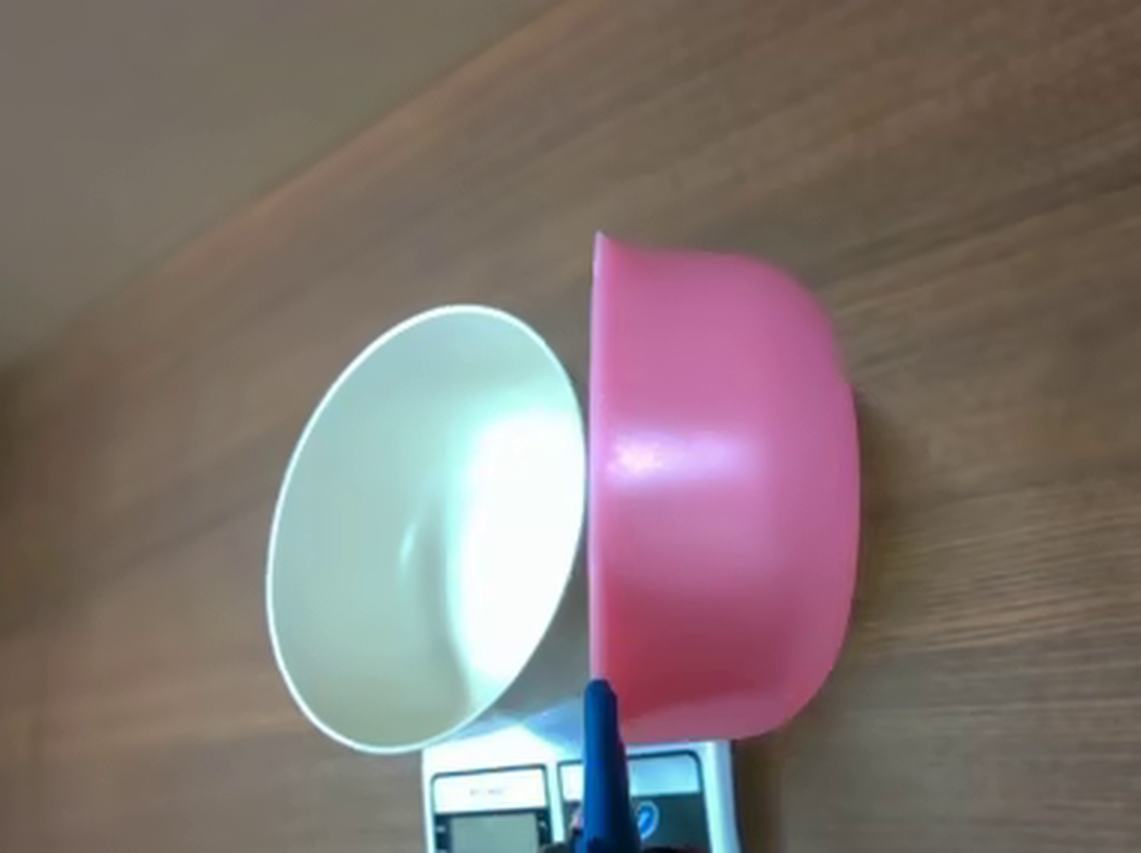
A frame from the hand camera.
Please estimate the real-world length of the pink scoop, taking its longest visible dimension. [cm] 6.1 centimeters
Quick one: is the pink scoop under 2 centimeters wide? no
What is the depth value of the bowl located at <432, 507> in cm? 43.0 centimeters
